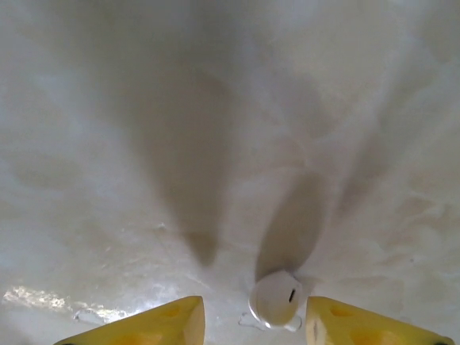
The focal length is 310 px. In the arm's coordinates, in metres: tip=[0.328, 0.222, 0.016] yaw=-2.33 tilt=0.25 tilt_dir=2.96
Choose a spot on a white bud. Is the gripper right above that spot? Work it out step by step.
White bud: pixel (276, 299)
Where the gripper would land: (256, 311)
Offset right in the picture ≈ 0.006 m
Offset up in the picture ≈ 0.004 m
Picture right, in the arm's axes = (cos(yaw), sin(yaw)) = (cos(-2.33), sin(-2.33)) = (-0.688, -0.725)
Picture up, in the arm's axes = (-sin(yaw), cos(yaw)) = (0.725, -0.688)
Move = offset right × picture right + offset up × picture up = 0.006 × (-0.688, -0.725) + 0.004 × (0.725, -0.688) = (-0.001, -0.007) m
Target = tip + move = (0.328, 0.222) + (-0.001, -0.007) = (0.327, 0.215) m
Length of the move = √((-0.001)² + (-0.007)²) = 0.007 m
Lined up (within 0.02 m)? 0.007 < 0.02, so yes
